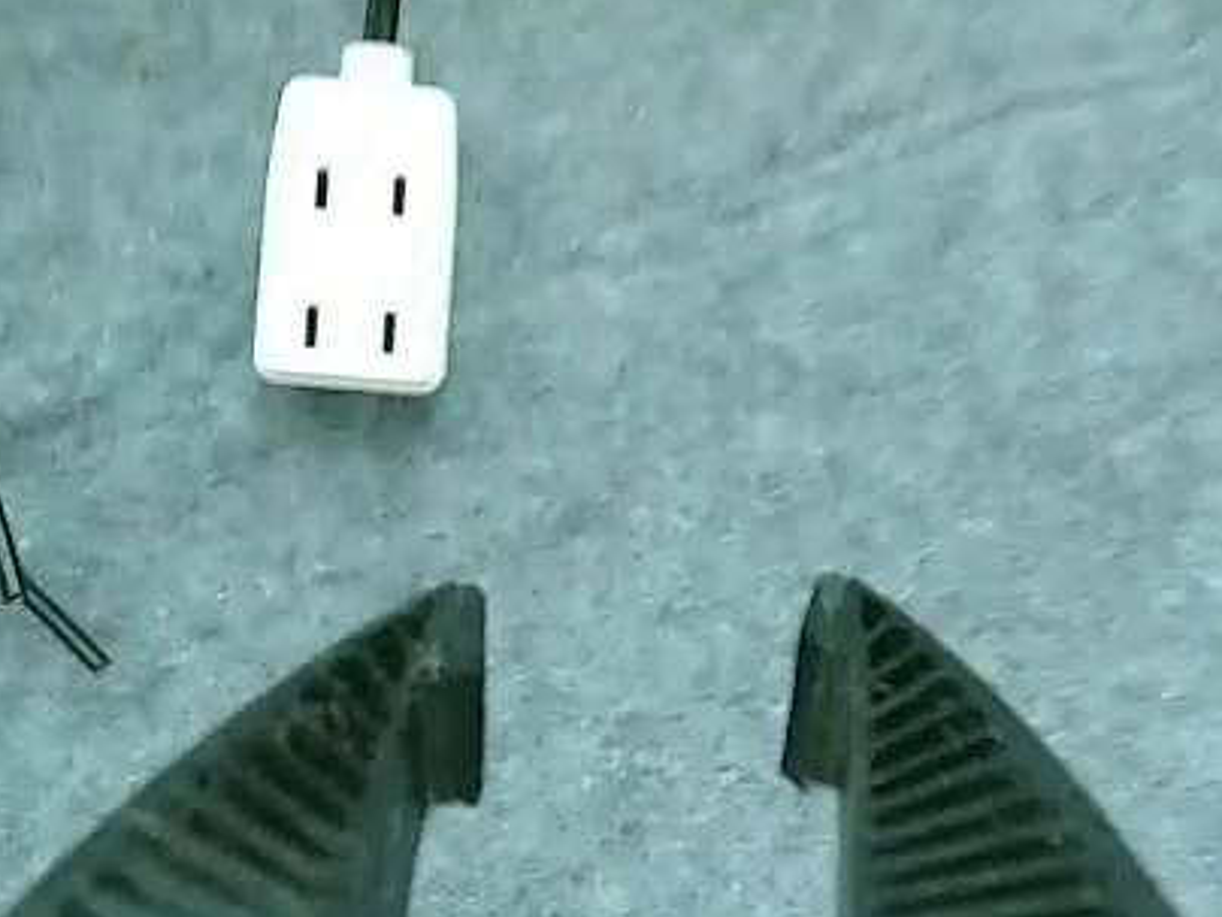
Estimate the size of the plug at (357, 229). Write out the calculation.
Real size ≈ 5.7 cm
Opposite edges: (348, 389), (369, 45)
Size in the image = √((369 - 348)² + (389 - 45)²) = 345 px
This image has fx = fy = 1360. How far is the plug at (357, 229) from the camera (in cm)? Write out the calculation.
Depth = focal length × real size / size in the image = 1360 × 5.7 / 345 = 22.5 cm
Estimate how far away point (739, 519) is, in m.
0.234
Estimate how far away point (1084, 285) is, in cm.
23.7
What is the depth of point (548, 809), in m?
0.232
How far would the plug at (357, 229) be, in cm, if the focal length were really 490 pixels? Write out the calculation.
Depth = focal length × real size / size in the image = 490 × 5.7 / 345 = 8.1 cm
